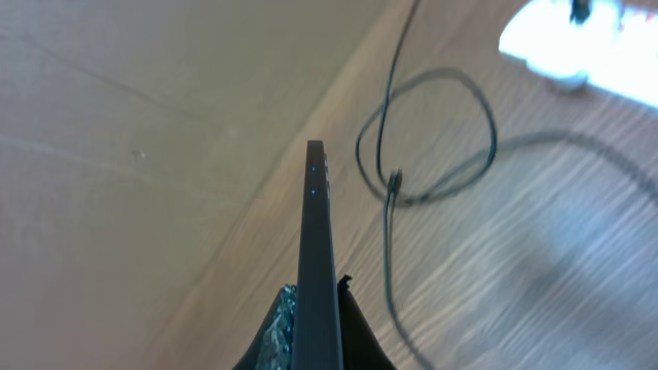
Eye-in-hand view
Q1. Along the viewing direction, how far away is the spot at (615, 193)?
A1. ~28.5 centimeters.

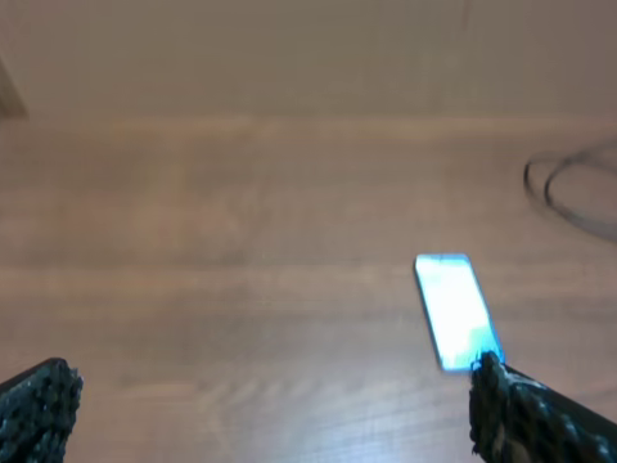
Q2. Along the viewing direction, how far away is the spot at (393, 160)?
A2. ~74.7 centimeters.

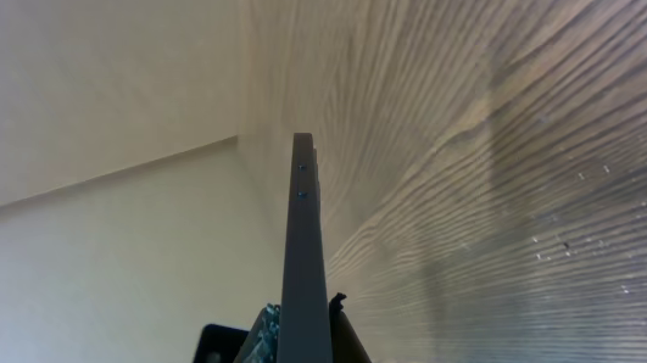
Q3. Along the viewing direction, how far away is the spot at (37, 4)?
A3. ~45.3 centimeters.

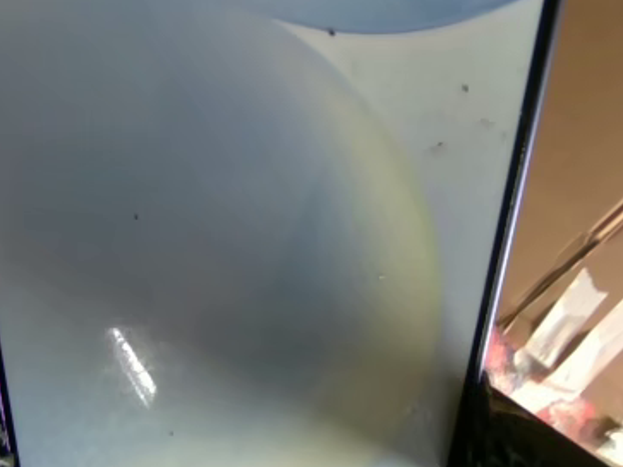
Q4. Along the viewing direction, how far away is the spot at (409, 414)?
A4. ~9.1 centimeters.

